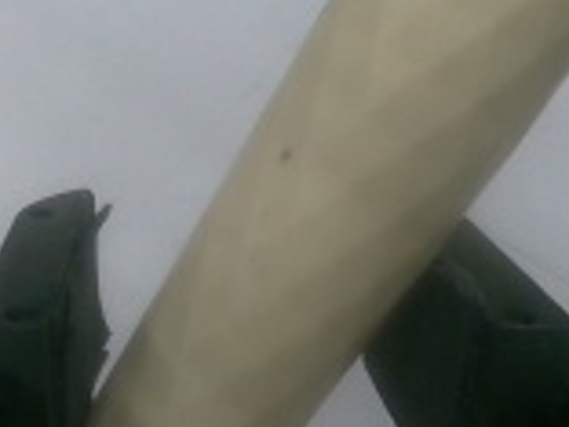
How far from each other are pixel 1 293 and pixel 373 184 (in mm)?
39

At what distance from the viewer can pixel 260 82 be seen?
0.22m

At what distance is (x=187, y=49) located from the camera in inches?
8.82

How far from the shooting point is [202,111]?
214 millimetres

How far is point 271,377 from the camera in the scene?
0.275 ft

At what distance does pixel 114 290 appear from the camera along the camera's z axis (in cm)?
18.7

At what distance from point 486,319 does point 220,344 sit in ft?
0.09

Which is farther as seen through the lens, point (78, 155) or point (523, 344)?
point (78, 155)

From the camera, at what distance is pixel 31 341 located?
0.236 ft

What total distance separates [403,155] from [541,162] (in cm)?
14.7

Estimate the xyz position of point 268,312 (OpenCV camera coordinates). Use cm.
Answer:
(-0.2, 1.0, 8.1)

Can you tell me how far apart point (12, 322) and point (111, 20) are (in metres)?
0.17

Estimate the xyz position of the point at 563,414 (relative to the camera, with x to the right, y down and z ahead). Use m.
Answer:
(0.026, 0.019, 0.078)

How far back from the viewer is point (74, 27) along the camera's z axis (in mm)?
225

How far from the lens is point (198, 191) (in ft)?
0.66

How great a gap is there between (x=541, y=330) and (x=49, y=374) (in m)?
0.05

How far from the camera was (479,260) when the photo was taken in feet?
0.29

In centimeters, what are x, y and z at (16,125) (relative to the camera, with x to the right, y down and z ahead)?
(-7.3, -2.4, 20.8)

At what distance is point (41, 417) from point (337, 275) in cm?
3.2
